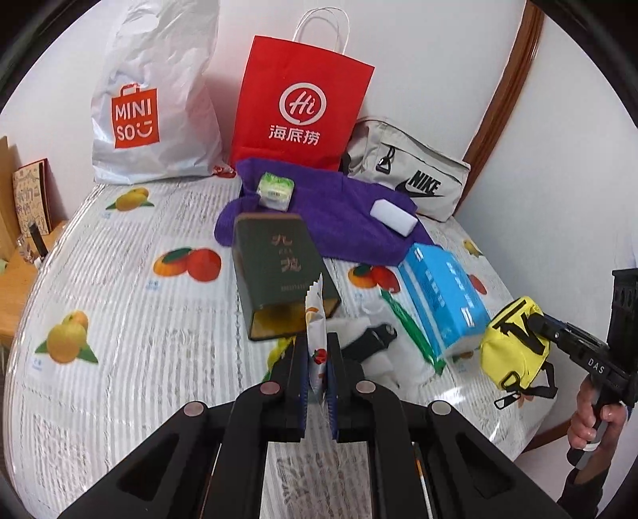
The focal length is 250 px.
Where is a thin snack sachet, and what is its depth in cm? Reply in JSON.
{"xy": [315, 319], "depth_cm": 12.2}
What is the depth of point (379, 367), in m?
0.200
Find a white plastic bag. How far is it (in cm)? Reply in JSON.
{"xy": [156, 108], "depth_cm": 22.6}
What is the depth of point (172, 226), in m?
0.288
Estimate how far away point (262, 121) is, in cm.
37.2
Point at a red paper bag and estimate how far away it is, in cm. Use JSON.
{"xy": [299, 108], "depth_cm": 36.5}
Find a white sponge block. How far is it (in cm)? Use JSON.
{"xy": [393, 214], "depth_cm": 41.7}
